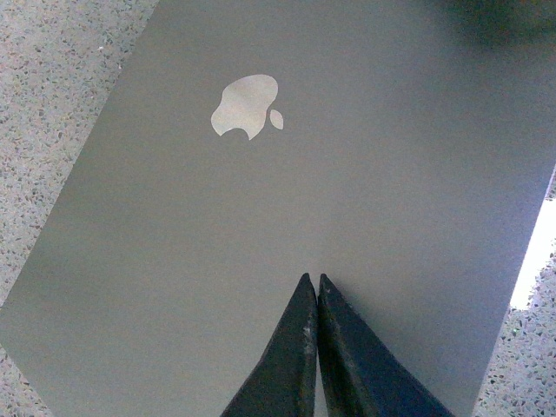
Q: From the viewpoint of this shot, is the point at (36, 26) under 160 millimeters away?
A: No
Q: From the viewpoint of this shot, is the point at (334, 327) under 160 millimeters away?
A: Yes
Q: From the viewpoint of this shot, is the point at (502, 220) under 200 millimeters away?
A: Yes
Q: From the viewpoint of this shot, is the point at (231, 206) under 100 millimeters away?
A: No
Q: From the viewpoint of this shot, is the point at (465, 383) under 50 millimeters away?
A: No
Q: From the viewpoint of this shot, is the point at (378, 229) under 40 millimeters away?
A: No
Q: Estimate the distance from the camera to the point at (104, 286). [millimeters]
A: Approx. 174 millimeters
